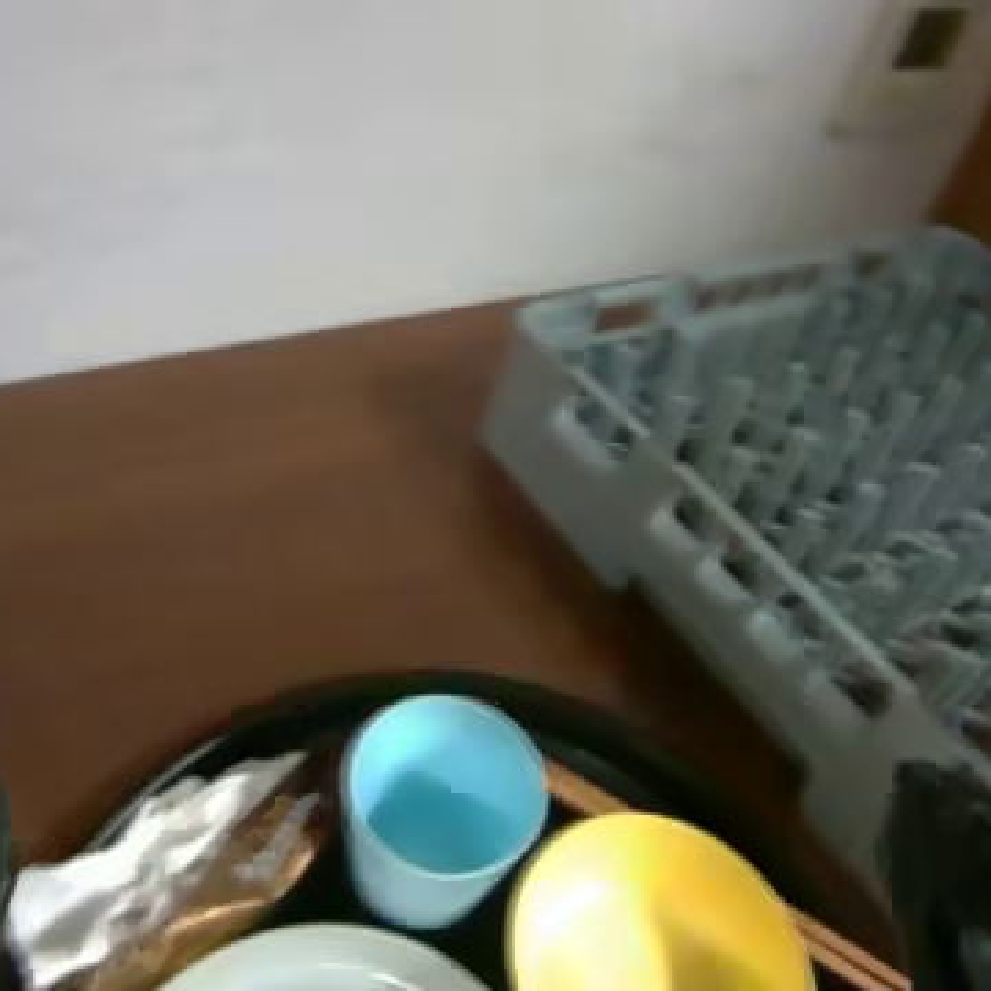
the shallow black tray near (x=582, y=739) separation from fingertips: 38 cm.
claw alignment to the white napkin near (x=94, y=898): 14 cm to the left and 22 cm down.
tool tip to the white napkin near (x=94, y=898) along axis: 17 cm.
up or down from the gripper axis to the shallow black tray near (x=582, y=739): Down.
